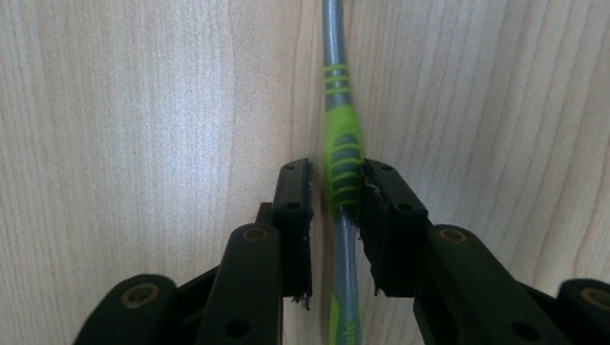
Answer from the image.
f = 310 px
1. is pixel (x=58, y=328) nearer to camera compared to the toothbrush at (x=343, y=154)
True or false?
False
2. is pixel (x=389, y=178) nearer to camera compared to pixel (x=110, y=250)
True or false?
True
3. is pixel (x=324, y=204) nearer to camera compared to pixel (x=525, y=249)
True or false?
True
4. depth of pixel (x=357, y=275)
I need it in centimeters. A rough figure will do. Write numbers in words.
Twelve centimetres
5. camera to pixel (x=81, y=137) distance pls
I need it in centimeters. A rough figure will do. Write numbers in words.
Eleven centimetres
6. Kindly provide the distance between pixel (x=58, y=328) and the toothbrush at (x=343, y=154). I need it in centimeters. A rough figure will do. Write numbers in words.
Fourteen centimetres
